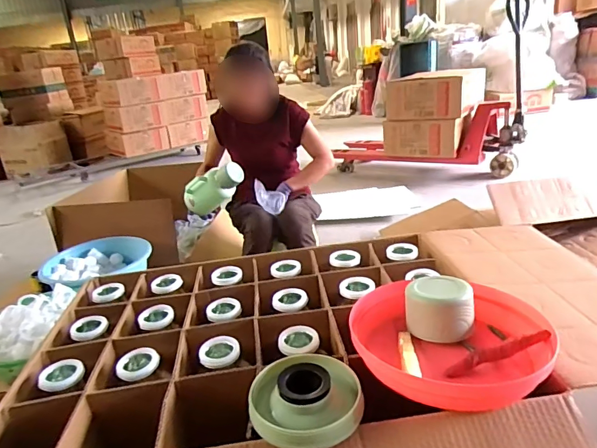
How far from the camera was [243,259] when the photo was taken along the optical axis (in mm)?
820

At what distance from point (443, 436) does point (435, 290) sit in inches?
6.96

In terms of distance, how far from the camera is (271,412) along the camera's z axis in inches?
18.91

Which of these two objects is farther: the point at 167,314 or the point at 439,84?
the point at 439,84

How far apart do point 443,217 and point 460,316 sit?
60.73 inches

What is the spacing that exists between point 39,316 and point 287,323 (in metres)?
0.688

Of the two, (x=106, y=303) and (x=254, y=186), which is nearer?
(x=106, y=303)

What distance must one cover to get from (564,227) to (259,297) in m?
1.873

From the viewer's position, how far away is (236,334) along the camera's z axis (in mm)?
622

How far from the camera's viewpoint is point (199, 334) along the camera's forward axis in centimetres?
63.3

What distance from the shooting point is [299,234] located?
1.458 metres

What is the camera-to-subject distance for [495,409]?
18.41 inches

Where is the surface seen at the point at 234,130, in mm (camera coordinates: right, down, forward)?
(-238, -344, 1591)

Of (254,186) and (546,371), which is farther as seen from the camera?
(254,186)

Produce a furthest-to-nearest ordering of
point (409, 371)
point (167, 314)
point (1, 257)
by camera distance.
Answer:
point (1, 257), point (167, 314), point (409, 371)

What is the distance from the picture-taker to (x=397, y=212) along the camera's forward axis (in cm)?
244.1

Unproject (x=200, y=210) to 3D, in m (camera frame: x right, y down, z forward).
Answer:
(-0.330, -0.046, 1.443)

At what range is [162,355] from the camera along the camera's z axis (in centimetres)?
59.7

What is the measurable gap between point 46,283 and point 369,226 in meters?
1.550

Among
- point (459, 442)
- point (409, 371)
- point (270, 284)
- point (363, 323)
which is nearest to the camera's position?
point (459, 442)

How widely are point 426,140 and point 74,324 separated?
8.170ft

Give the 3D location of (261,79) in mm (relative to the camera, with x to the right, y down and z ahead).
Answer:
(-126, -491, 1475)

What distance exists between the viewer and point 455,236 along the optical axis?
856mm
